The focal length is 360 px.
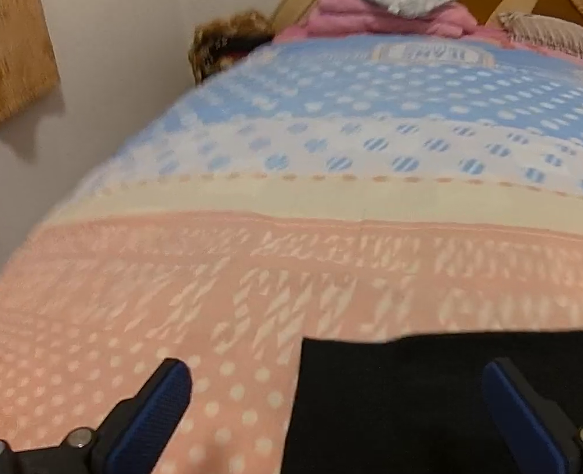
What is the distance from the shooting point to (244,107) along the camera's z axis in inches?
22.34

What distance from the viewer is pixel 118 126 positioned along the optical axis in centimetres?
136.6

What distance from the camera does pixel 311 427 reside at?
0.513 ft

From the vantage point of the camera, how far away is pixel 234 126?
0.503 metres

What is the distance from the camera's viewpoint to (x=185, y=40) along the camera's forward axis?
1.690 metres

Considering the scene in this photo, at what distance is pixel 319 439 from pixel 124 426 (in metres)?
0.108

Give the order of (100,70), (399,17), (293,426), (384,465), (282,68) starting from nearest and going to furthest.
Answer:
(384,465) → (293,426) → (282,68) → (399,17) → (100,70)

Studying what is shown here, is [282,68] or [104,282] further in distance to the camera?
[282,68]

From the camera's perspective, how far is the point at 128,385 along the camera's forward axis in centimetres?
20.3

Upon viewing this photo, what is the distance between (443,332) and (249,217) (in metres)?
0.198

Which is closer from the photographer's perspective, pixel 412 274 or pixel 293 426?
pixel 293 426

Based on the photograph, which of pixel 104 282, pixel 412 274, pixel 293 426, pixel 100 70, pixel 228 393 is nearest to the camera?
pixel 293 426

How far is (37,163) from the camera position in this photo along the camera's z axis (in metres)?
1.021

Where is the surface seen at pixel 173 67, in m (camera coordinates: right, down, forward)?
(-0.629, -0.877, 1.635)

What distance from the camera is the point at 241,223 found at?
32.2 centimetres

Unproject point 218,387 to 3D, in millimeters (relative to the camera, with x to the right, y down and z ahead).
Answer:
(-46, 89, 198)

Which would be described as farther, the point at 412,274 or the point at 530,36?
the point at 530,36

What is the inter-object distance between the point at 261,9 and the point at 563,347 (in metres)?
1.831

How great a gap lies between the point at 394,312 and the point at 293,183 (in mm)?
186

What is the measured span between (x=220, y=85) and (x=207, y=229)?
1.759ft

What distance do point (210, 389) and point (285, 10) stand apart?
5.662ft

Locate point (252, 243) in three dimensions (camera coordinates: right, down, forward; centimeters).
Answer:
(-3.3, 0.5, 29.7)

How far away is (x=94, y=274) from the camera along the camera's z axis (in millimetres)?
299
